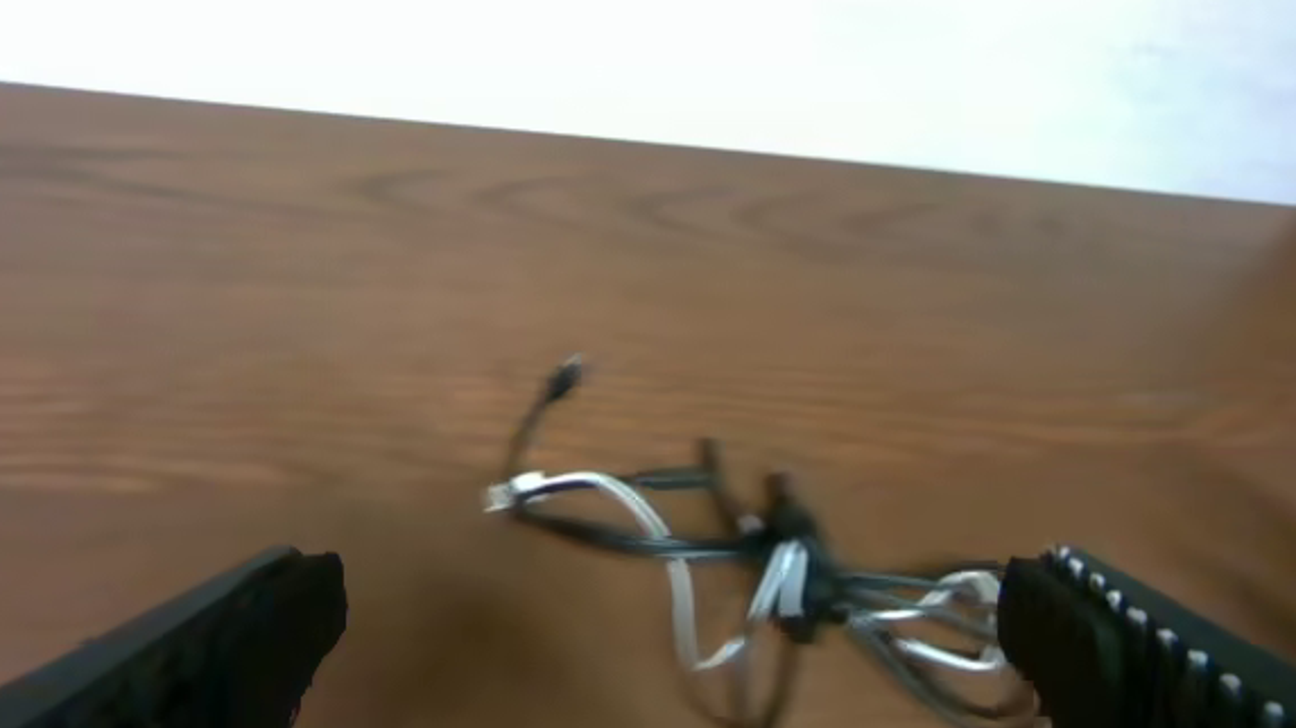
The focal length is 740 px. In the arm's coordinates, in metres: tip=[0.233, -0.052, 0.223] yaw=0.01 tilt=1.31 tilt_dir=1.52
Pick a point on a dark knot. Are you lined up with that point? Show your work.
Dark knot: pixel (813, 593)
Going straight down, the gripper lands: below the picture
Error right in the picture ≈ 0.101 m
Error up in the picture ≈ 0.108 m
Picture right, in the arm's axes = (cos(yaw), sin(yaw)) = (cos(0.01), sin(0.01)) = (1.000, 0.010)
Picture up, in the arm's axes = (-sin(yaw), cos(yaw)) = (-0.010, 1.000)
Move = error right × picture right + error up × picture up = 0.101 × (1.000, 0.010) + 0.108 × (-0.010, 1.000) = (0.100, 0.109) m
Goal = tip + move = (0.233, -0.052) + (0.100, 0.109) = (0.333, 0.057) m
Length of the move = √(0.100² + 0.109²) = 0.148 m
Lined up (within 0.02 m)? 0.148 ≥ 0.02, so no
